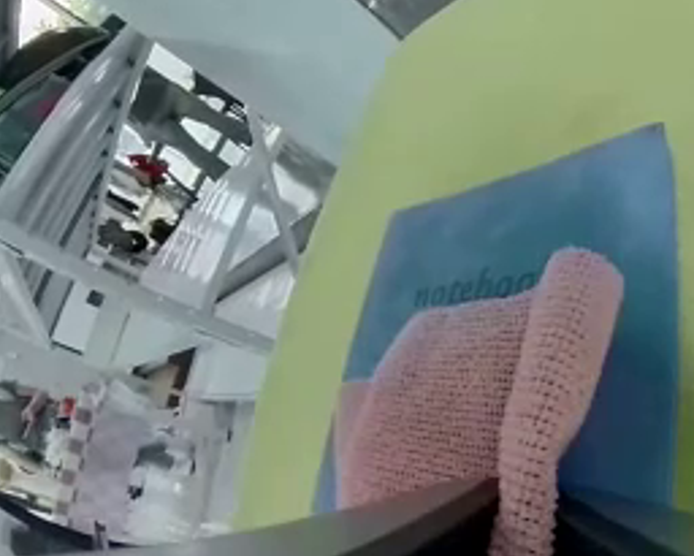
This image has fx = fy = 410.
need distance the point at (361,340) to the blue notebook at (624,250)
Tell me briefly.
=> approx 12.8 centimetres
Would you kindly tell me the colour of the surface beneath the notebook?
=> Yellow-green
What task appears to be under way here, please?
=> The gripper seems to be handling a pink cloth over a notebook, perhaps to wipe it or to pick up or put down the cloth.
Which of the two, the blue notebook at (624,250) or the point at (310,229), is further from the camera? Tell me briefly.
=> Probably the point at (310,229).
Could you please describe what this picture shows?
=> A folded pink woven cloth is held at the gripper's dark jaws in front of a blue notebook on a yellow-green surface, with a cluttered room and white metal framework in the background.
What's the depth to the point at (532,416)? Tell me briefly.
=> The camera is 8.4 centimetres from the point at (532,416).
